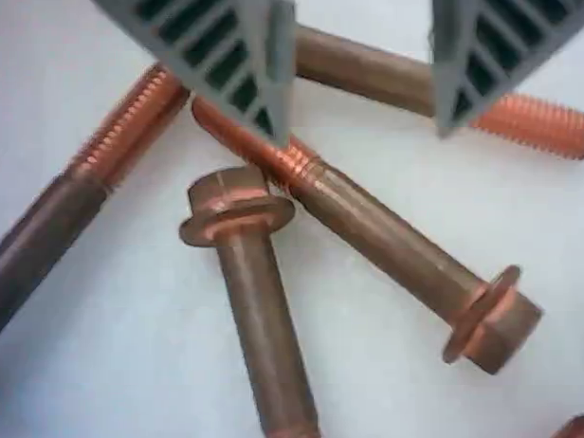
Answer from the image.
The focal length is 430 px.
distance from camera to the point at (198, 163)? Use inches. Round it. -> Looks like 6 inches.
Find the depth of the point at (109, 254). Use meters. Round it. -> The depth is 0.17 meters.
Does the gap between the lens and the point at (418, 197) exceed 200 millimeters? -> Nope
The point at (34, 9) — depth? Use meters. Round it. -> The camera is 0.15 meters from the point at (34, 9).
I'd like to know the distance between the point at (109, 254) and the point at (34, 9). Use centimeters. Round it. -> It comes to 9 centimeters.
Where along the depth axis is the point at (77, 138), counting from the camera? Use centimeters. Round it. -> 17 centimeters, roughly.
